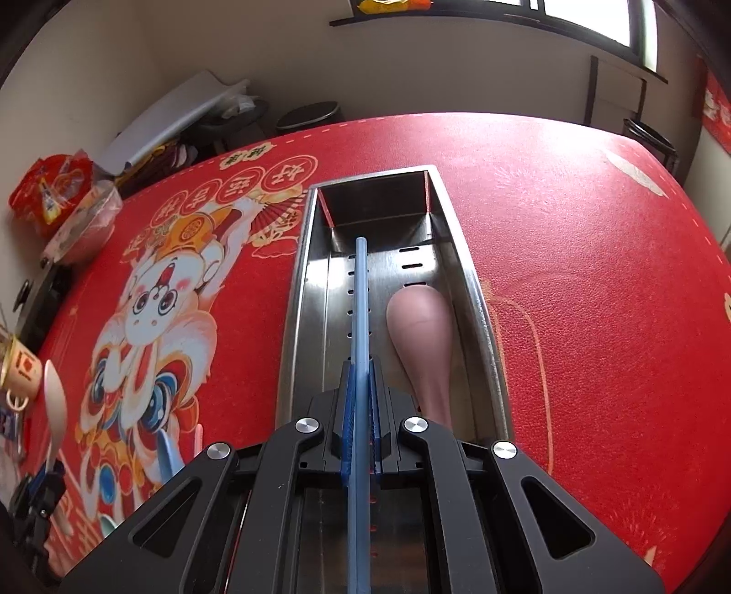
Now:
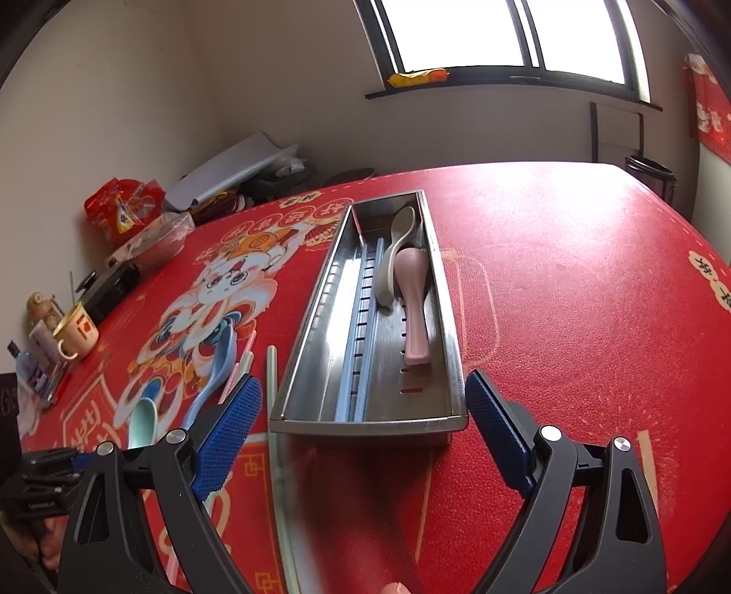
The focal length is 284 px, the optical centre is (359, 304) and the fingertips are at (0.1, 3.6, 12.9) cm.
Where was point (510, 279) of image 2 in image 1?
[570, 354]
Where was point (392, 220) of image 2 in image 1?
[379, 207]
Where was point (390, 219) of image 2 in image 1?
[376, 206]
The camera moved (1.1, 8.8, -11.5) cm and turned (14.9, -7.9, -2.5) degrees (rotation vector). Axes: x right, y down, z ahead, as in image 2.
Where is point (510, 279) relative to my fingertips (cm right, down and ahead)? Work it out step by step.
In image 1: (570, 354)
Lens distortion: too large to triangulate
Estimated depth ≈ 21.7 cm
Right of the camera ≈ 12.8 cm
Down from the camera ≈ -2.1 cm
From the fingertips = (right, down, depth) − fingertips = (12.8, -2.1, 21.7) − (0.1, 3.6, 12.9) = (12.7, -5.7, 8.8) cm
Is that point where the fingertips would close? no
